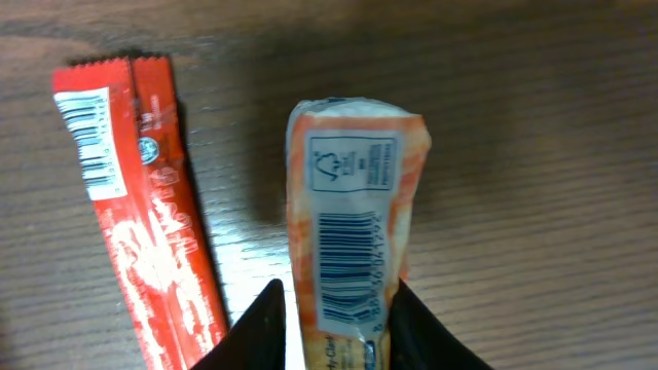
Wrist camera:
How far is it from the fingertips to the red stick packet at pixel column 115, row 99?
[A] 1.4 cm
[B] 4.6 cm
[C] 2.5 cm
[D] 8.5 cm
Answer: D
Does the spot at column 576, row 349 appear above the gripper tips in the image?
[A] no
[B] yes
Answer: A
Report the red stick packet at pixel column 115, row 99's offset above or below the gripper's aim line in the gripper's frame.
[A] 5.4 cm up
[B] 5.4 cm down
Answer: A
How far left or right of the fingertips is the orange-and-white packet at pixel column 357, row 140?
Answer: 0.7 cm right
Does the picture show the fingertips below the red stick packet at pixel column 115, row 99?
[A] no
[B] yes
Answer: B
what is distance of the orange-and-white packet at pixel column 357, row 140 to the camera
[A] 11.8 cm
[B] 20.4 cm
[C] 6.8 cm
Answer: C
